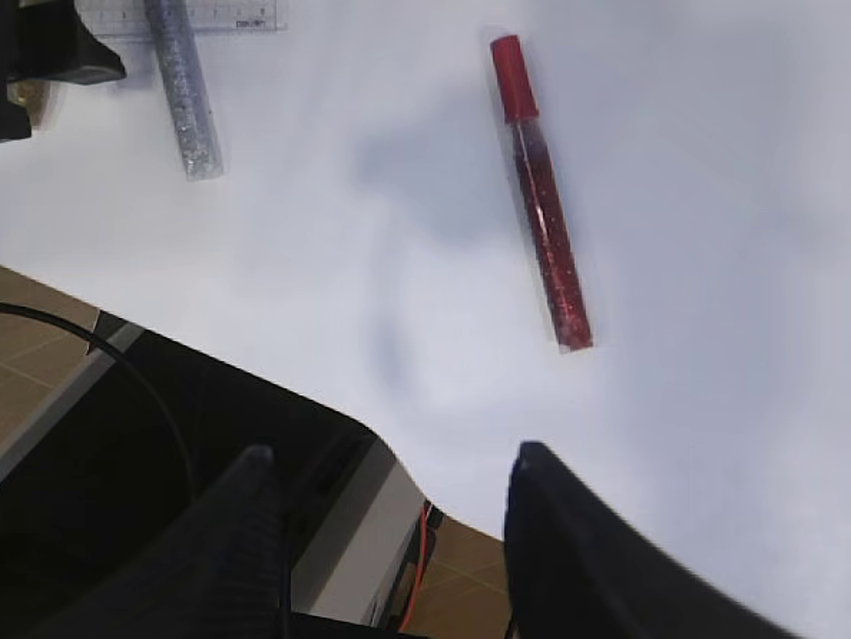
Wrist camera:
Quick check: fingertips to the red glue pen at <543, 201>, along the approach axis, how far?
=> about 17.8 centimetres
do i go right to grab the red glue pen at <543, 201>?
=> yes
